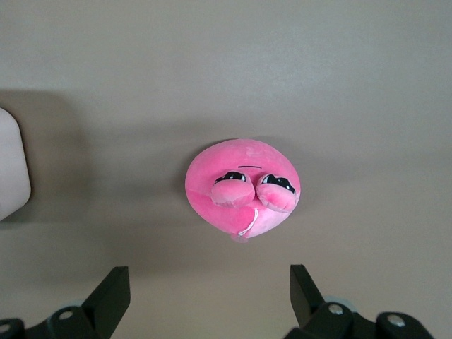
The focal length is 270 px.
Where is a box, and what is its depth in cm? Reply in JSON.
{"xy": [10, 166], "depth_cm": 44.2}
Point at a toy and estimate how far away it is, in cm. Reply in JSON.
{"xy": [241, 185], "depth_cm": 32.8}
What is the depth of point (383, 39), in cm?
45.1
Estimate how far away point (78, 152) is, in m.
0.502
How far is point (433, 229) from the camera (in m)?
0.541
